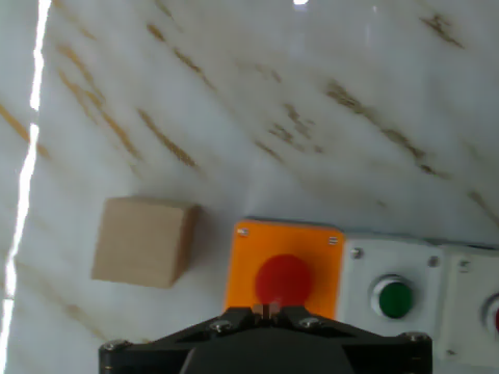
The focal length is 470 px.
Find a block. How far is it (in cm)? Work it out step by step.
Location: (142, 242)
Opposite edges: (99, 234), (191, 248)
Size in pixels = √((191 - 99)² + (248 - 234)²) = 93 px
Physical size ≈ 7.1 cm
Depth = focal length × physical size / size in pixels = 470 × 7.1 / 93 = 35.9 cm
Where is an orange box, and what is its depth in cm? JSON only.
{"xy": [285, 279], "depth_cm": 30.9}
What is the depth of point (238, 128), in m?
0.394
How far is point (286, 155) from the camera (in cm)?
39.4
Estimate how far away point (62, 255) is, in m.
0.398
